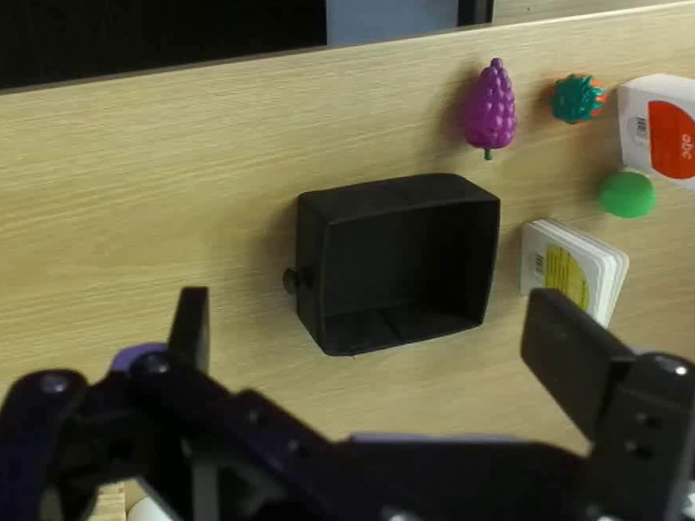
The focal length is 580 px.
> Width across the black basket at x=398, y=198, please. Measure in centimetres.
19.9 centimetres, roughly.
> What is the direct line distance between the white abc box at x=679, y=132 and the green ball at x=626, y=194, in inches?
Approximately 3.2 inches.
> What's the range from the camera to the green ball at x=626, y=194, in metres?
It's about 0.590 metres away.
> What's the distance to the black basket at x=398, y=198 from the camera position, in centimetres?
Depth: 50.4 centimetres.
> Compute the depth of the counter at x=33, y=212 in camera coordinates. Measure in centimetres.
The counter at x=33, y=212 sits about 47.3 centimetres away.
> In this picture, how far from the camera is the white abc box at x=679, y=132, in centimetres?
About 52.7 centimetres from the camera.
